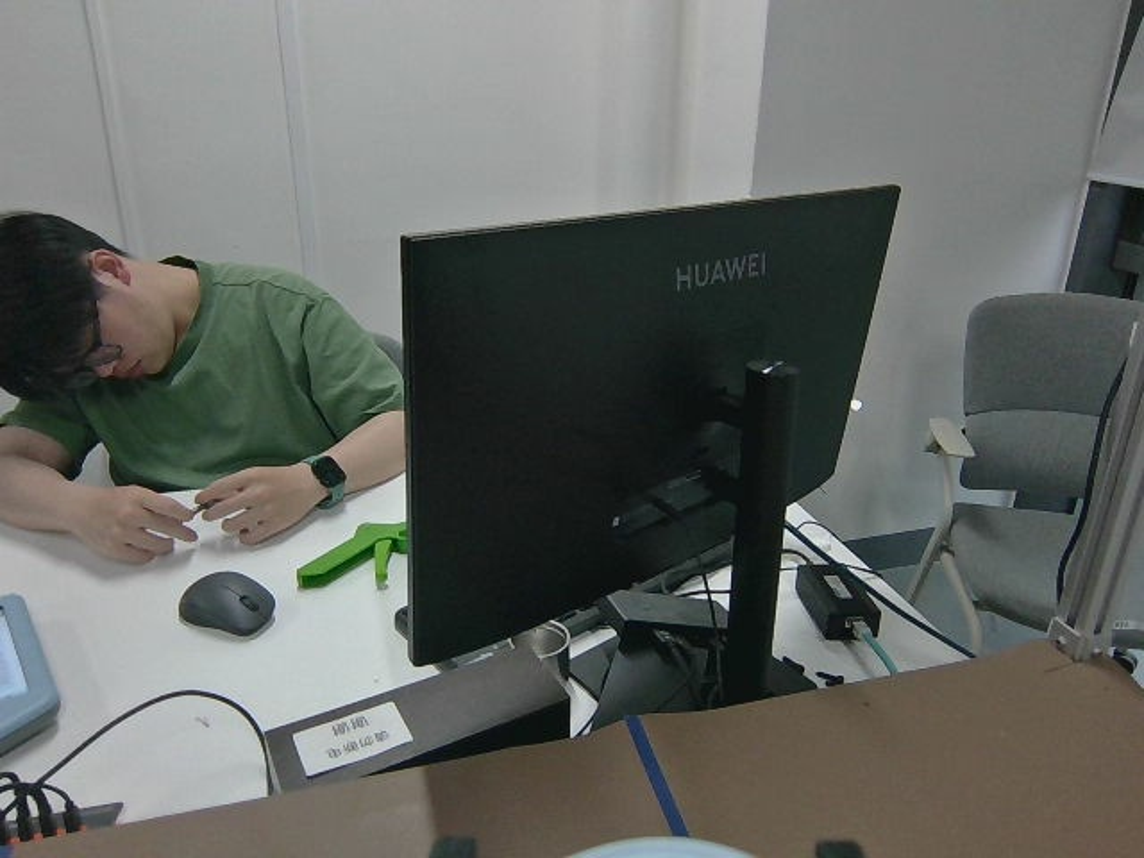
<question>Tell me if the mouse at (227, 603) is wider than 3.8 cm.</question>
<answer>Yep.</answer>
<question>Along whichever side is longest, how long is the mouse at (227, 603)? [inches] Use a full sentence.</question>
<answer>The true length of the mouse at (227, 603), not its pixel size, is 3.7 in.</answer>
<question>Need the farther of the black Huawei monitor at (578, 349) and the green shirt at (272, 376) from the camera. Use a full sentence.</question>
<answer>Of the black Huawei monitor at (578, 349) and the green shirt at (272, 376), the more remote from the camera is the green shirt.</answer>
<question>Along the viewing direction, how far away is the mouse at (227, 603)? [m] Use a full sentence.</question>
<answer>Seen from the camera, the mouse at (227, 603) lies at a depth of 0.853 m.</answer>
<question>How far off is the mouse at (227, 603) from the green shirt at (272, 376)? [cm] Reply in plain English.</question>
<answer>Straight-line distance, the green shirt at (272, 376) to the mouse at (227, 603): 46.2 cm.</answer>
